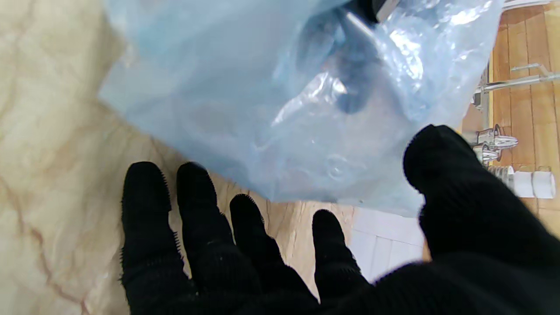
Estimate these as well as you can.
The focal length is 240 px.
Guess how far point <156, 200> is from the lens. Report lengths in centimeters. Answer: Depth: 10 centimeters.
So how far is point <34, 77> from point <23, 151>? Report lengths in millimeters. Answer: I get 29 millimeters.
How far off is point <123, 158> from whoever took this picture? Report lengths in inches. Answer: Estimated at 5 inches.
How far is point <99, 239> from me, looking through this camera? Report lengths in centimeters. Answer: It's about 12 centimeters away.
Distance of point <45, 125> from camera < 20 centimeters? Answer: yes
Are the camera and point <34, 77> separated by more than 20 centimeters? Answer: no
